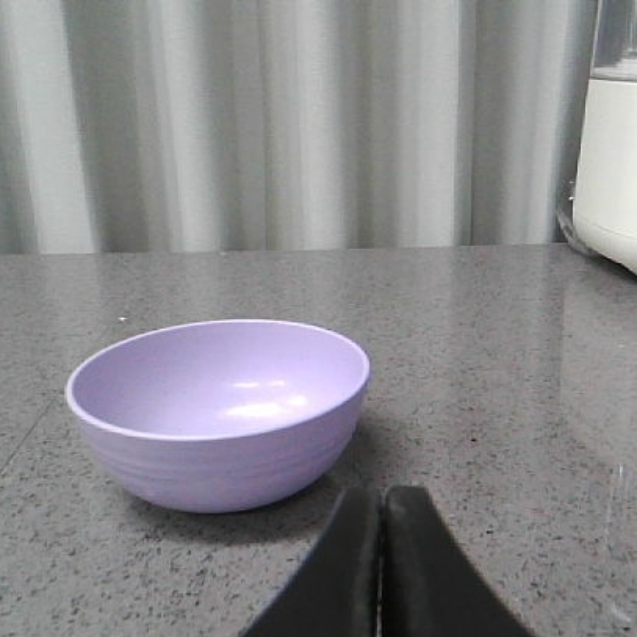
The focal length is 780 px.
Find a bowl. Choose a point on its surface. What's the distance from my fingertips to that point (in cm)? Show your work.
Where the fingertips would meet: pixel (386, 544), depth ≈ 12.0 cm
Bowl: pixel (210, 415), depth ≈ 39.9 cm
Forward = object depth − fingertip depth = 39.9 − 12.0 = 27.9 cm
Right of the fingertips ≈ -9.0 cm
Down from the fingertips ≈ 0.4 cm
Total distance = √(forward² + right² + down²) = √(27.9² + (-9.0)² + 0.4²) = 29.3 cm
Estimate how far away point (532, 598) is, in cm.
29.5
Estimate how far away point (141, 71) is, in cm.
74.8
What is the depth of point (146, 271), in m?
0.716
